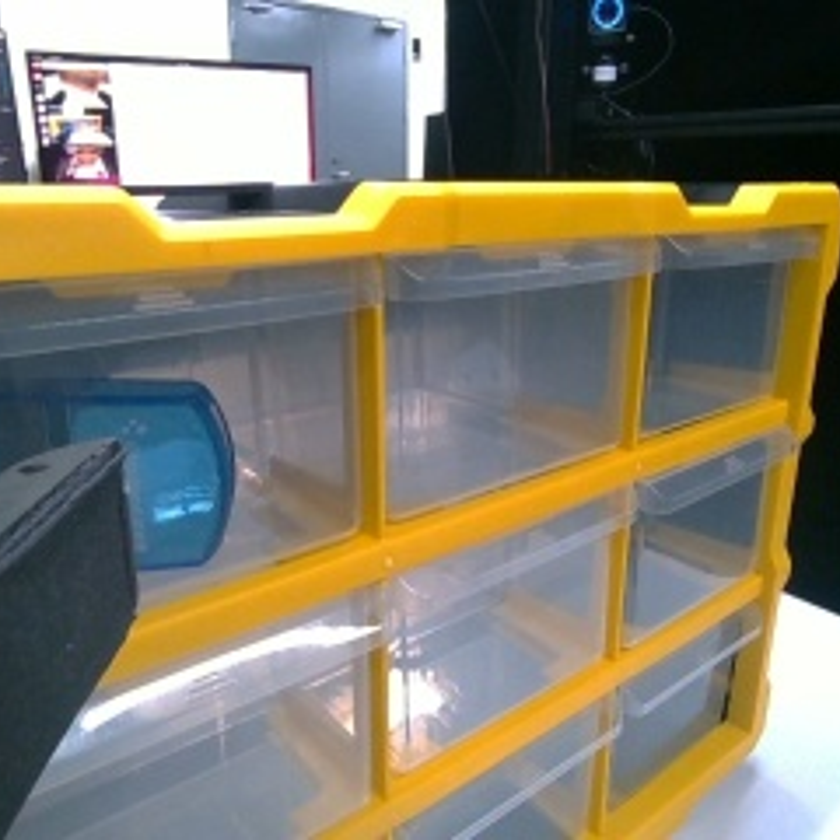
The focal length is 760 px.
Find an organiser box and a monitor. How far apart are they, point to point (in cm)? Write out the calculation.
Organiser box: pixel (505, 316), depth ≈ 24.2 cm
Monitor: pixel (152, 124), depth ≈ 154.9 cm
Offset across the image ≈ 79.4 cm
Depth offset = 154.9 - 24.2 = 130.7 cm
Total distance = sqrt(offset across the image^2 + depth offset^2) = sqrt(79.4^2 + 130.7^2) = 152.9 cm
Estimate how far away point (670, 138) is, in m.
1.27
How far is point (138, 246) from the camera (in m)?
0.15
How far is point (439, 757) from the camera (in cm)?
27.0
